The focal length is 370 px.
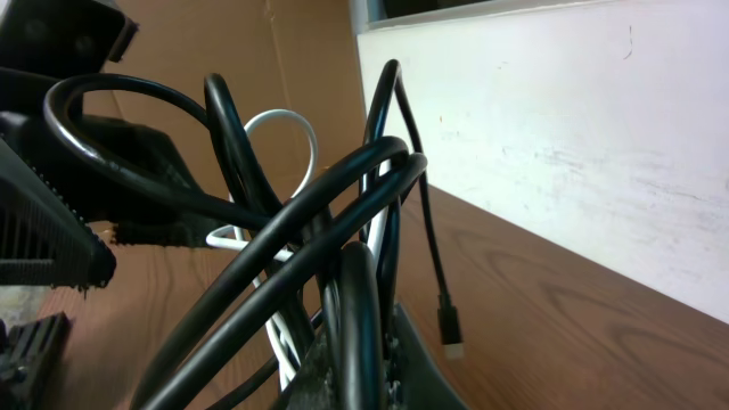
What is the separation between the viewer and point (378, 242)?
10.8cm

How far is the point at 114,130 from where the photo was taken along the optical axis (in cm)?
19.2

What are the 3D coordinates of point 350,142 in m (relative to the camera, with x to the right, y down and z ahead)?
(-0.032, -0.180, 1.104)

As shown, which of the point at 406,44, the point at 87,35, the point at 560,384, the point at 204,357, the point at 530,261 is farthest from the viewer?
the point at 406,44

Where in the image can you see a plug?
(452, 330)

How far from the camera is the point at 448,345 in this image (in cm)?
43.9

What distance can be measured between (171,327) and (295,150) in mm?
606

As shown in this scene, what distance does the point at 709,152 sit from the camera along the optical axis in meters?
0.391

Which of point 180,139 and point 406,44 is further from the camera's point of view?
point 180,139

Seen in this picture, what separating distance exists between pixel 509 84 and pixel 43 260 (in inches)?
24.75

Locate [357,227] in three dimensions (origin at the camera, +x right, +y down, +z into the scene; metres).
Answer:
(-0.001, 0.006, 0.095)

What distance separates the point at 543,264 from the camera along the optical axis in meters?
0.562

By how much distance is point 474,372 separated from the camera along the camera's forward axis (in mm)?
405

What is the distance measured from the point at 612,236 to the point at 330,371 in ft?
1.893

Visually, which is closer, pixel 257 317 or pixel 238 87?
pixel 257 317

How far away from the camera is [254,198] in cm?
10.8

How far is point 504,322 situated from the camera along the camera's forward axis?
467mm

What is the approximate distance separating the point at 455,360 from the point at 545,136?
365 millimetres
